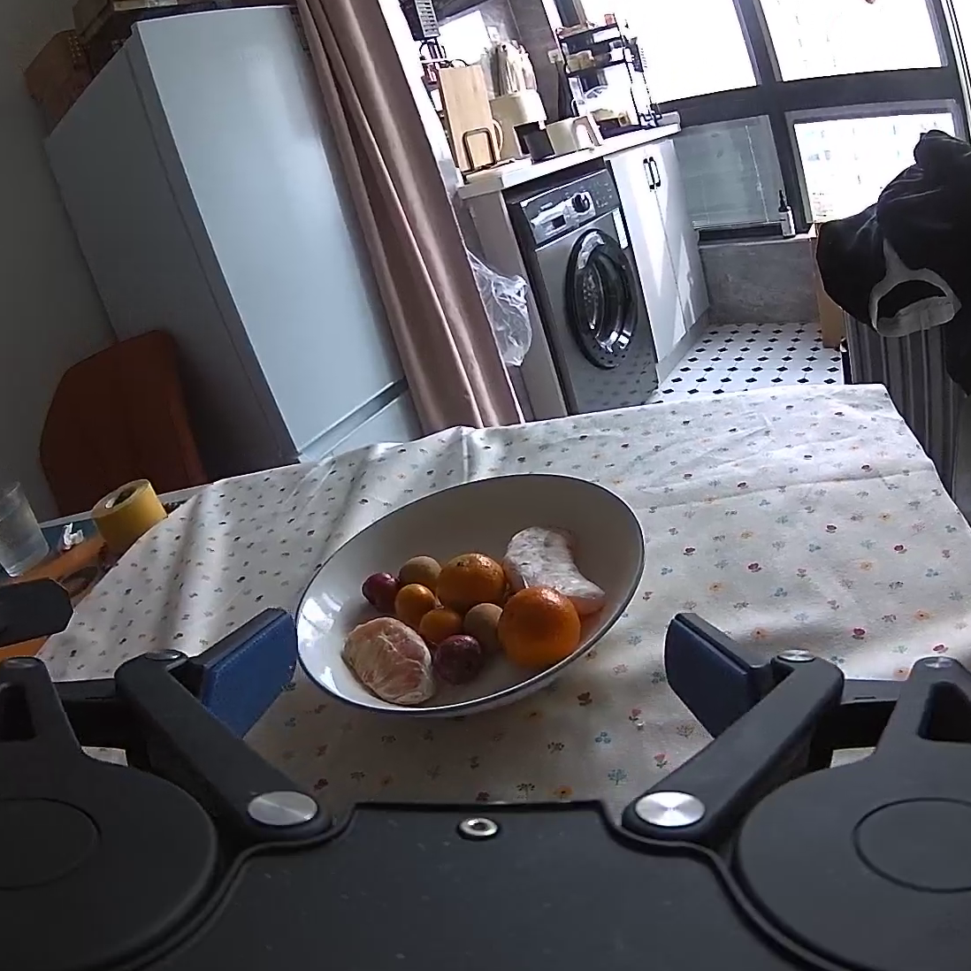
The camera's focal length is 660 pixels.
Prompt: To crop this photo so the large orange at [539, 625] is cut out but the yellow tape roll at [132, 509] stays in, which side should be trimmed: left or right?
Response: right

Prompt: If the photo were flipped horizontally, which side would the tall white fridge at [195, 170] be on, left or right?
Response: right

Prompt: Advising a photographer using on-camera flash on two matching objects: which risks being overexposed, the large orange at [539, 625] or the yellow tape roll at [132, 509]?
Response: the large orange

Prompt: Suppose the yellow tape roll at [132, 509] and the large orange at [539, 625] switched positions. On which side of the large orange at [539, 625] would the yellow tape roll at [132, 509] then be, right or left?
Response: right

